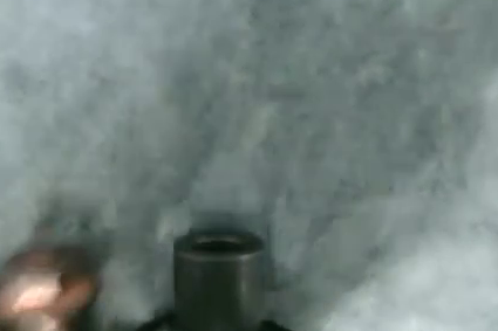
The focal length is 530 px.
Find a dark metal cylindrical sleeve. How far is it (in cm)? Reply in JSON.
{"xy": [220, 267], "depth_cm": 10.3}
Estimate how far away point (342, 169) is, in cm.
10.9
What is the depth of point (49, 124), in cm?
10.5
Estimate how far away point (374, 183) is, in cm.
11.0
